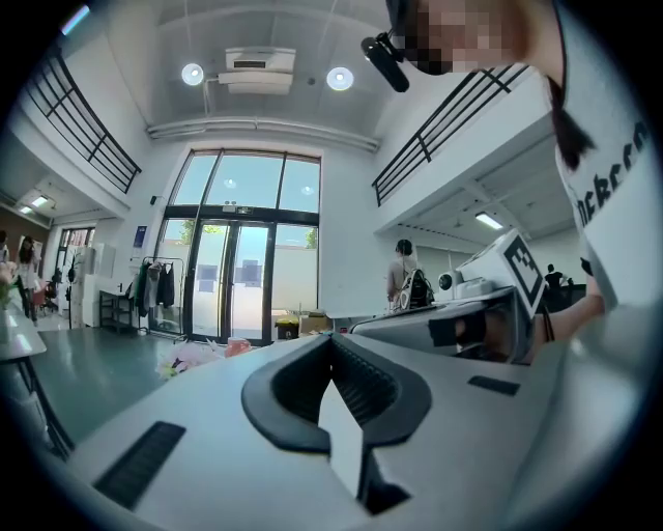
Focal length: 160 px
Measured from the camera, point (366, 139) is 10.9 feet away.
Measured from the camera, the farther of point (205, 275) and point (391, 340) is point (205, 275).
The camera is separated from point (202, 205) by 8.8 feet.
